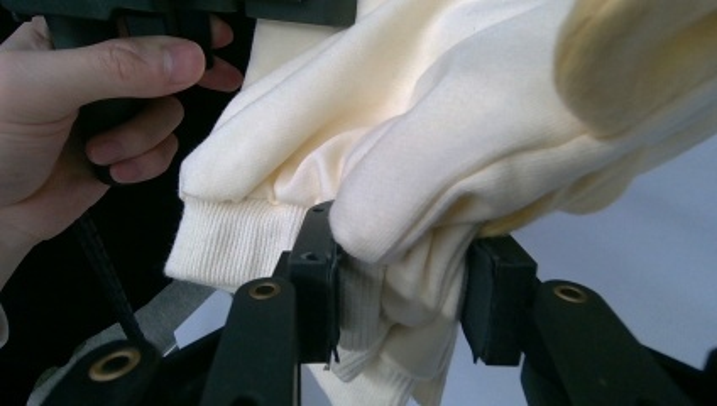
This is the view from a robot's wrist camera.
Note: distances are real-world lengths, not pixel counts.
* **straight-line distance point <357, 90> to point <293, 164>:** 0.030 m.
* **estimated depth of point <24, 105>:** 0.134 m.
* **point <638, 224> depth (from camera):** 0.276 m.
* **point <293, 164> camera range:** 0.116 m.
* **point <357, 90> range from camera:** 0.111 m.
